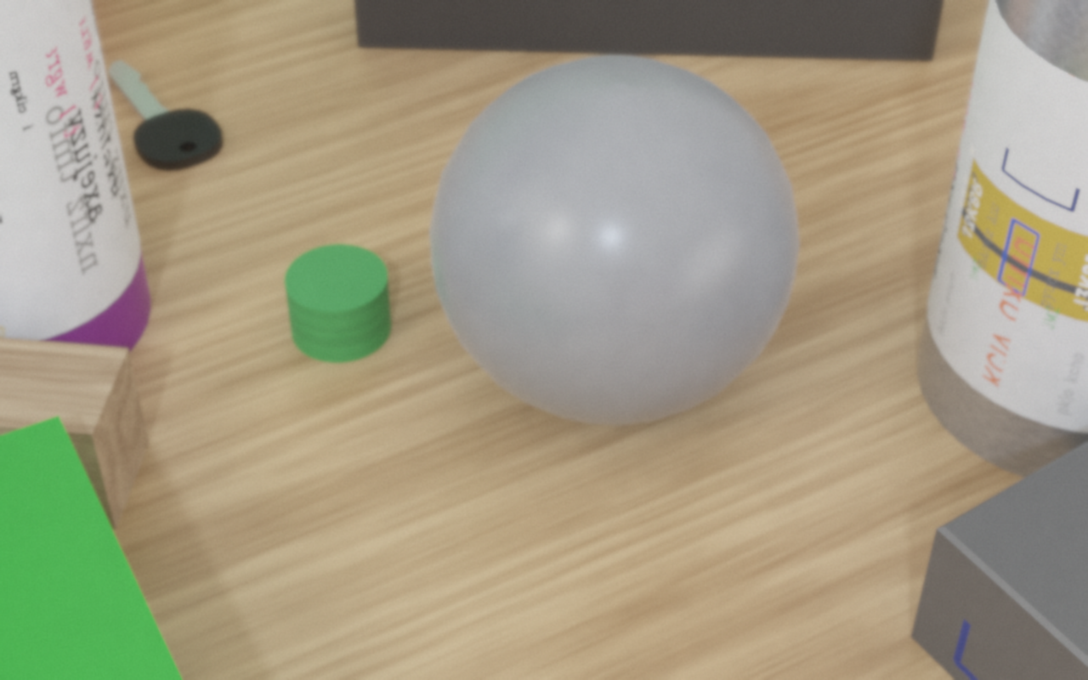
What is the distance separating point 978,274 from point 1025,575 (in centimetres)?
6.1

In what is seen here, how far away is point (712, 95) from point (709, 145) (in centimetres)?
1.4

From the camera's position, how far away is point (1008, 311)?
1.003 feet

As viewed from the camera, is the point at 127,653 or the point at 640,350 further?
the point at 640,350

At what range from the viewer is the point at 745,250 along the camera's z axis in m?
0.297

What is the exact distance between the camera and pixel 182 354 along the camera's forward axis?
350 millimetres

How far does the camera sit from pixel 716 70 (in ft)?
1.388

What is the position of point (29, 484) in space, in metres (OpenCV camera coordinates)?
(-0.082, 0.023, 0.279)

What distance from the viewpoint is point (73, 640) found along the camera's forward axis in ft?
0.842

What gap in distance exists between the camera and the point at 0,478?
0.280 meters

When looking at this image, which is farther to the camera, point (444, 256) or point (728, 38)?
point (728, 38)

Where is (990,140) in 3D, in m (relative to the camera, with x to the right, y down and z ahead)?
(0.075, -0.034, 0.294)

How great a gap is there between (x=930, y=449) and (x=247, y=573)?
5.10 inches

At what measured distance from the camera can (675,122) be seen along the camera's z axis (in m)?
0.296

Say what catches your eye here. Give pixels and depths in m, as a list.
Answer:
- ball (614,240): 0.289 m
- cap (338,303): 0.340 m

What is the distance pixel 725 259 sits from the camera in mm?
294

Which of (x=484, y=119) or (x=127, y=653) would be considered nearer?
(x=127, y=653)

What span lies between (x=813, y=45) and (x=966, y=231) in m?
0.126
